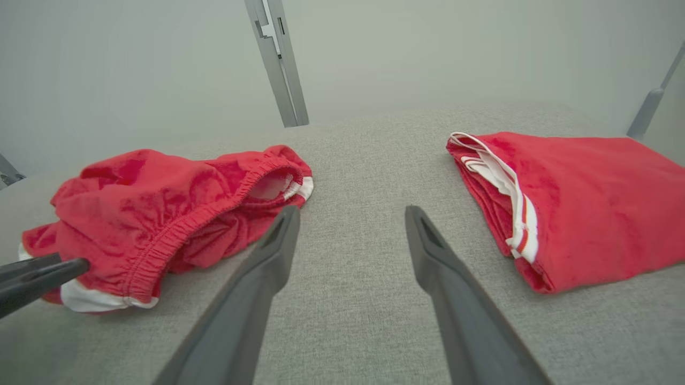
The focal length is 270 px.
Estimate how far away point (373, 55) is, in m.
0.640
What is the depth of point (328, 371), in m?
0.160
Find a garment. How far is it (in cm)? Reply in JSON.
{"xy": [162, 213], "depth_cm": 18.8}
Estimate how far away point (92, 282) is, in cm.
17.4
